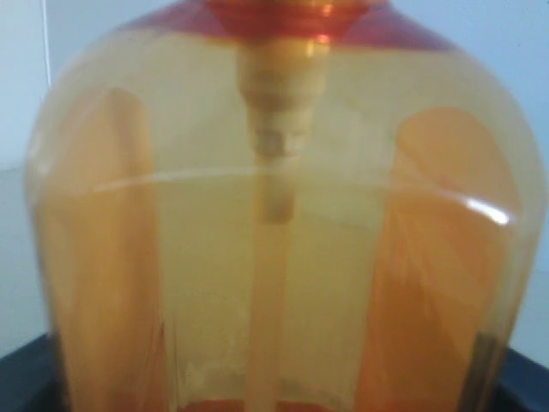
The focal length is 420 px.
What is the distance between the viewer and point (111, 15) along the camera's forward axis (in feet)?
1.985

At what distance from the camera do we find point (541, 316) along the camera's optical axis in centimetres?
38.4

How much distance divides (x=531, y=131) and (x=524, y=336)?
210 millimetres

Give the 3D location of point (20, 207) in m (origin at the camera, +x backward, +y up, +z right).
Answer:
(-0.541, -0.024, -0.320)

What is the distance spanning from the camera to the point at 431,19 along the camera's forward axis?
0.448 meters

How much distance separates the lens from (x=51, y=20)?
25.71 inches

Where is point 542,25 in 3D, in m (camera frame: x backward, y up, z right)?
(-0.410, 0.157, 0.259)

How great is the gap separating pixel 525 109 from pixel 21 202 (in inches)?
23.93

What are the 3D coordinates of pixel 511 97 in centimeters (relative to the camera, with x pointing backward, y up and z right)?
(-43.9, 9.4, 24.5)

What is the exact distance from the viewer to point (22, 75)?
0.663m

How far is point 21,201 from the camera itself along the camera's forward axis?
22.14 inches

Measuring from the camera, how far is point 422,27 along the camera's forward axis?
45.3 cm

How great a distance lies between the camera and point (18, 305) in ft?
1.134

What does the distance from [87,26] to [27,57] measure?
0.118 m

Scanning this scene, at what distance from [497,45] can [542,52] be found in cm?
4.2

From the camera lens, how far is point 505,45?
0.427 metres
